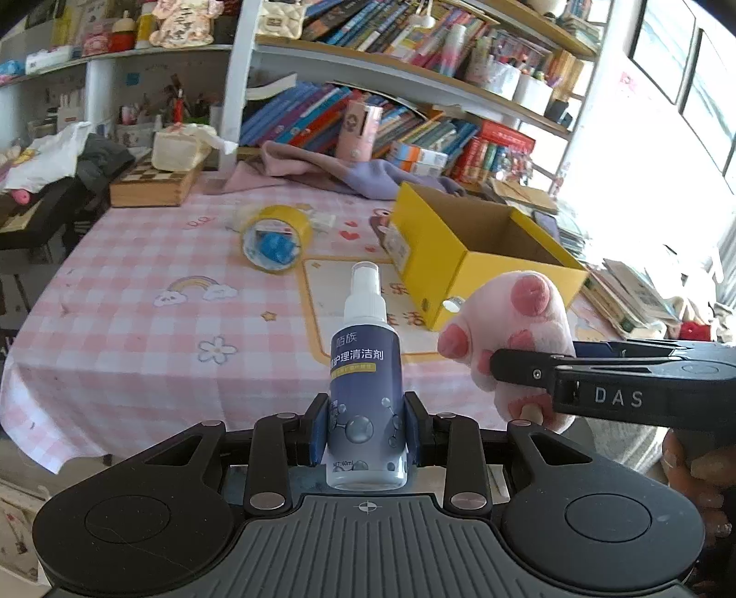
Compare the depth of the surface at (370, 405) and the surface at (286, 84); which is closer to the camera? The surface at (370, 405) is closer to the camera.
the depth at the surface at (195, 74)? Estimated at 0.707 metres.
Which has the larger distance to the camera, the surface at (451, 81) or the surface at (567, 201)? The surface at (567, 201).
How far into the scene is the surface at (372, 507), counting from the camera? Approximately 0.059 metres.
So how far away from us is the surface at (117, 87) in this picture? Around 0.613 metres.
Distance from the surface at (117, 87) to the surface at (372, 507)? About 1.152 metres, straight-line.
